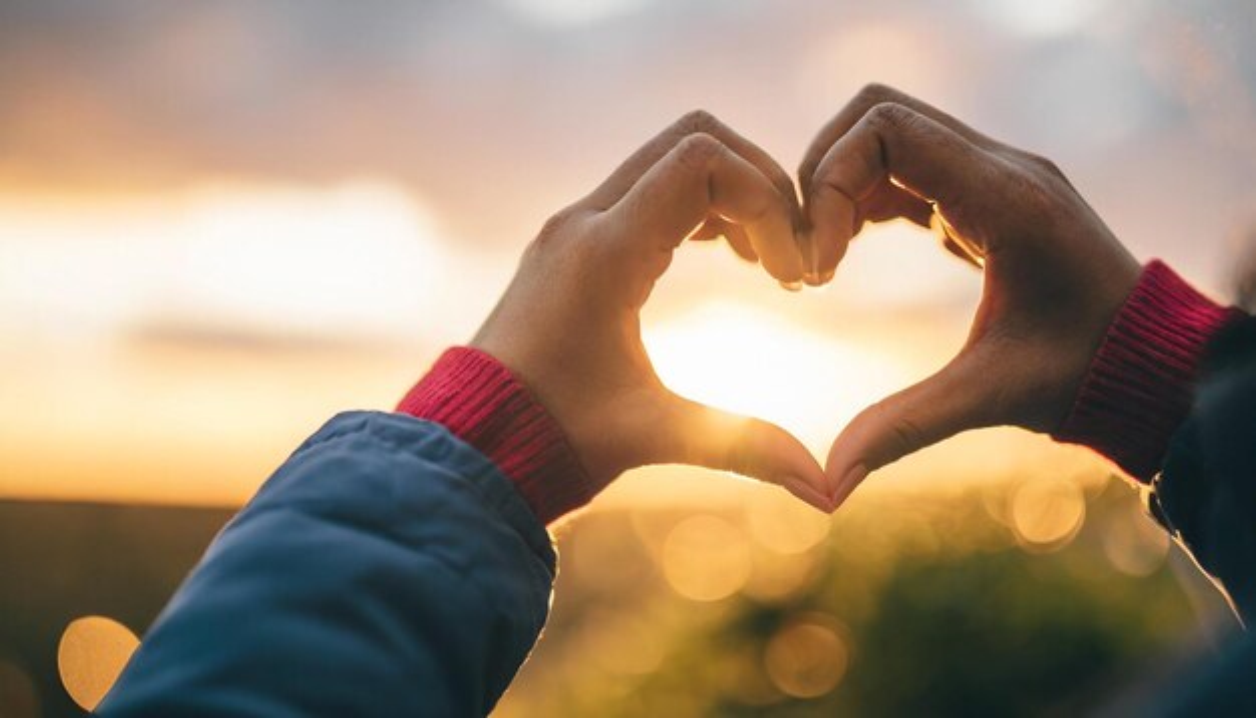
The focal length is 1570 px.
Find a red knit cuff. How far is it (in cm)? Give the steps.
Position in the image: (1144, 372)
Opposite edges: (1106, 456), (1186, 283)
Span in the image = √((1186 − 1106)² + (456 − 283)²) = 191 px
Real span ≈ 7.0 cm
Depth = focal length × real span ÷ span in the image = 1570 × 7.0 ÷ 191 = 57.5 cm
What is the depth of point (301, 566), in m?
0.463
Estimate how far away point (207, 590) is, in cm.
45.4
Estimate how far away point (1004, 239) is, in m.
0.590
